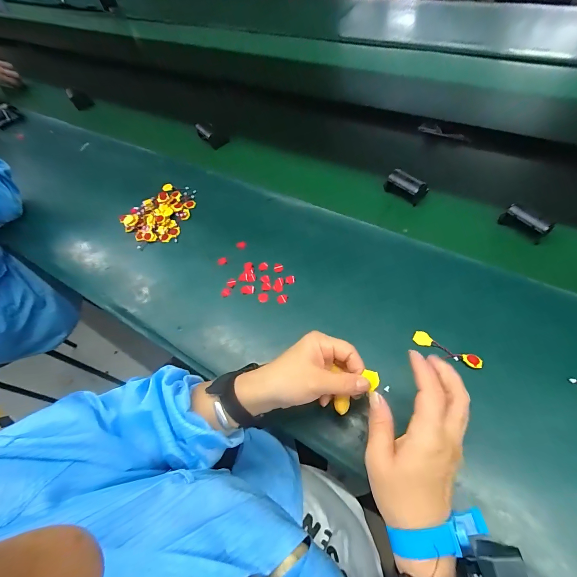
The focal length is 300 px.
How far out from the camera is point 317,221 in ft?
1.769

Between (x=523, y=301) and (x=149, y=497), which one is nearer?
(x=149, y=497)

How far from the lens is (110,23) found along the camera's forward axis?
5.202ft

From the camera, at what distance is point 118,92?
1.216 meters

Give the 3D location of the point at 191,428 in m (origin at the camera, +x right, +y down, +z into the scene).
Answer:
(-0.096, 0.140, 0.307)

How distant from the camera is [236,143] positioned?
75.1cm

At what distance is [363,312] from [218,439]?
0.263 meters

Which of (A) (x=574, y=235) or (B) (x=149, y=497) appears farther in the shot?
(A) (x=574, y=235)

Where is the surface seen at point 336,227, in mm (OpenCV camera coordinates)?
(82, -103, 519)

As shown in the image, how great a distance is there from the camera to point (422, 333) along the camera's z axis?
0.418 m

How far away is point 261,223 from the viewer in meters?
0.580

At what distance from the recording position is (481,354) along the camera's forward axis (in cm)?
39.3

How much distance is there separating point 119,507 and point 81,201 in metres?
1.032

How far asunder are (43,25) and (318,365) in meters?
2.561

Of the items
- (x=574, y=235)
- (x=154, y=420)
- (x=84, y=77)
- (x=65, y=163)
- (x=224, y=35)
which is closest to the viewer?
(x=154, y=420)

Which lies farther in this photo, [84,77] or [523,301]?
[84,77]

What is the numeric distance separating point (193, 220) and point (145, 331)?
0.247 meters

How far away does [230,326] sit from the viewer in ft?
1.655

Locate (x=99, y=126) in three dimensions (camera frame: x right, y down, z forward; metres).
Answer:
(-0.539, -0.462, 0.903)

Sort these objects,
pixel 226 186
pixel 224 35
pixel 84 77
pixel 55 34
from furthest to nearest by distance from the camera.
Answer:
1. pixel 55 34
2. pixel 84 77
3. pixel 224 35
4. pixel 226 186

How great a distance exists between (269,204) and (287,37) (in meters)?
0.812

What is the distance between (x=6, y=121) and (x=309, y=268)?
119.4 cm

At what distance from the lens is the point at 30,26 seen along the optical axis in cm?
180.8
